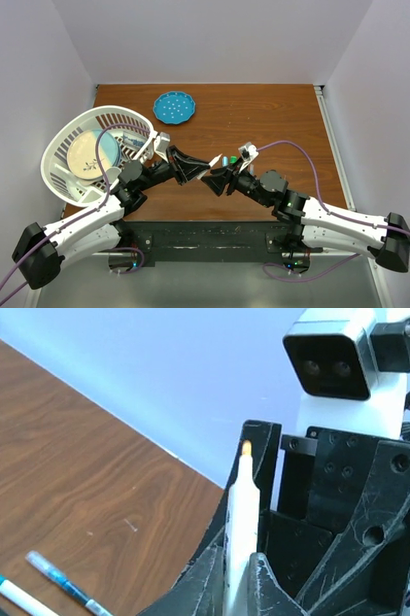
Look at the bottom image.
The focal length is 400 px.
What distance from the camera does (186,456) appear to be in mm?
828

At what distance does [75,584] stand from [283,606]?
1.325 ft

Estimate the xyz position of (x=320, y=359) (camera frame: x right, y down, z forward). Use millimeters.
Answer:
(57, -51, 197)

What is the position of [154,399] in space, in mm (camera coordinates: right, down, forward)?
(-94, -119, 804)

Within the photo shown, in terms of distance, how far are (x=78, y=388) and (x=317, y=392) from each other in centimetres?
71.3

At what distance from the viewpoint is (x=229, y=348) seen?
72.3 cm

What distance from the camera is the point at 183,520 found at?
0.624 metres

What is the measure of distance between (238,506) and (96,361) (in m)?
0.728

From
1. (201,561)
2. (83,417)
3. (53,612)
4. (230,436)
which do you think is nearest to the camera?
(201,561)

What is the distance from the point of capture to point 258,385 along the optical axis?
0.730 meters

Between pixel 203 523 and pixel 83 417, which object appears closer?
pixel 203 523

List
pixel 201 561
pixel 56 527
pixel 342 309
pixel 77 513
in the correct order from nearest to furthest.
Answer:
1. pixel 201 561
2. pixel 342 309
3. pixel 56 527
4. pixel 77 513

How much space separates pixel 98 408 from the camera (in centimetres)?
76.3

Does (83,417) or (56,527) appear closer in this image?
(56,527)

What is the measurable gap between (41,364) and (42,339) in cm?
4.8

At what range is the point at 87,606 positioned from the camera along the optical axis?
42.6cm

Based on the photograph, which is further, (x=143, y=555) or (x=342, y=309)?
(x=143, y=555)

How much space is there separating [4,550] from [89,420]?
319 mm

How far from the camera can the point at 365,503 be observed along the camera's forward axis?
16.4 centimetres

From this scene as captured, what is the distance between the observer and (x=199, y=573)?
0.116 metres

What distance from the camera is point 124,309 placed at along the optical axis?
0.760 metres

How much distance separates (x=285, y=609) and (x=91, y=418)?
0.678m

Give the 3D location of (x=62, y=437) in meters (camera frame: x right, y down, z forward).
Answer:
(-0.213, -0.036, 0.642)
